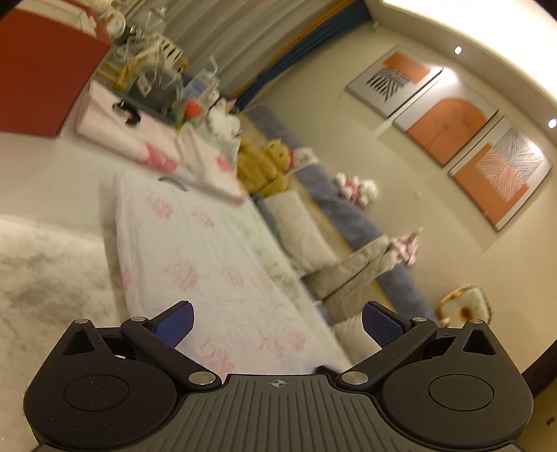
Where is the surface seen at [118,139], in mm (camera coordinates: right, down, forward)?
(-174, -110, 229)

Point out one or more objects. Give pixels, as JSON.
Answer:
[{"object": "shopping bag", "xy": [195, 250]}]

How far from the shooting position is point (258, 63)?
6.266 feet

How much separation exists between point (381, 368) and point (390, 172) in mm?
1745

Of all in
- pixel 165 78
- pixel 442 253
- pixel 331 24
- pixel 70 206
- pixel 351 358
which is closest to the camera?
pixel 70 206

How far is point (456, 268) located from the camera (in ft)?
4.25

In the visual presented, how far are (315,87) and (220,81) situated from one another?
32.59 inches

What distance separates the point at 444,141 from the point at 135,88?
1.78 m

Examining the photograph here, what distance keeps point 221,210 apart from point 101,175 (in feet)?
0.58

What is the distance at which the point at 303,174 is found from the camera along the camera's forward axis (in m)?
1.59

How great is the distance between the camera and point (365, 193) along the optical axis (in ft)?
5.20

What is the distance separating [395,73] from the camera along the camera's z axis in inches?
62.67

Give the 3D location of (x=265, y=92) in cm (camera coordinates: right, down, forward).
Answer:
(-12.3, -138.6, 214.9)

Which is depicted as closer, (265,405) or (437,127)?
(265,405)

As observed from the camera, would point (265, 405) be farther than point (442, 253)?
No

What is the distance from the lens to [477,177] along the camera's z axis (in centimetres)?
127.2

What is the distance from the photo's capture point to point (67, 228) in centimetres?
13.6

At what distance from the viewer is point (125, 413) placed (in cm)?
4.2
